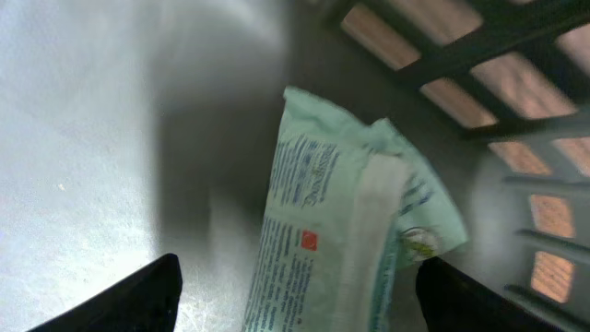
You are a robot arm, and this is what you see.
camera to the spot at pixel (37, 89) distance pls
10.4 centimetres
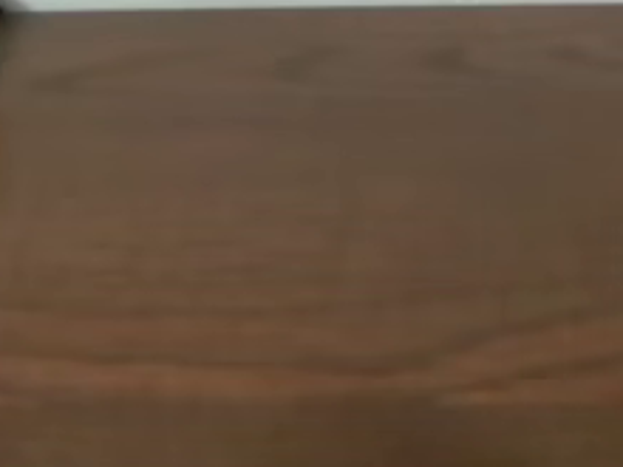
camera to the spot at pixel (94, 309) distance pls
36.2 centimetres
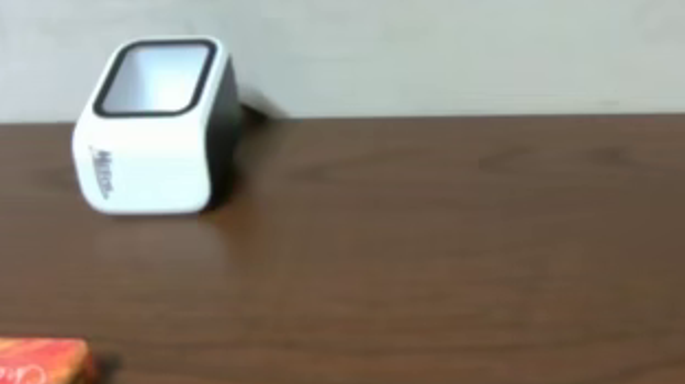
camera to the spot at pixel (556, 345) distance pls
34.3 centimetres
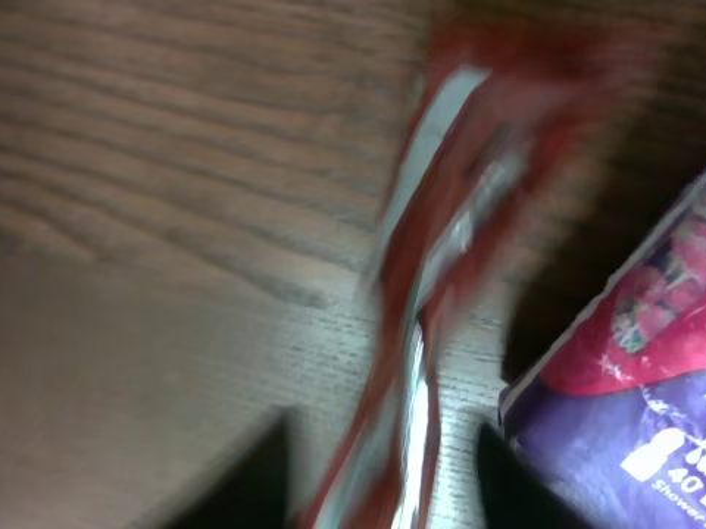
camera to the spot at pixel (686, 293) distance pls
10.3 centimetres
